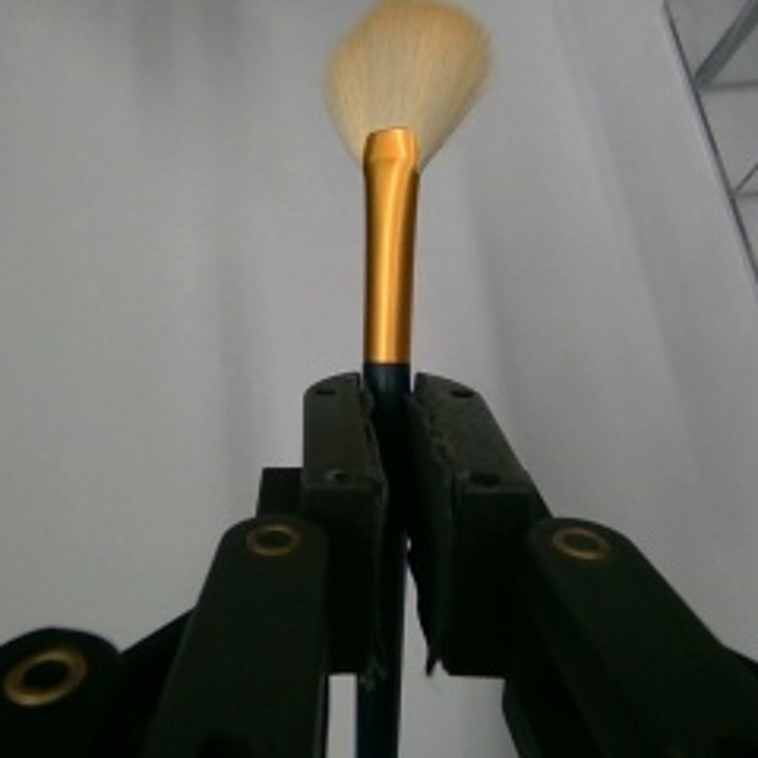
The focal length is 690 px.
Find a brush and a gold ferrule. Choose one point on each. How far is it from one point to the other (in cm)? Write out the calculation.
Brush: pixel (409, 67), depth ≈ 8.3 cm
Gold ferrule: pixel (390, 146), depth ≈ 8.5 cm
Offset across the image ≈ 0.9 cm
Depth offset = 8.5 - 8.3 = 0.2 cm
Straight-line distance = sqrt(offset across the image^2 + depth offset^2) = sqrt(0.9^2 + 0.2^2) = 0.9 cm
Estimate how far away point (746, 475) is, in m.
0.182
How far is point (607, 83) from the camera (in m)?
0.226
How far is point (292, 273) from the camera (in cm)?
20.9
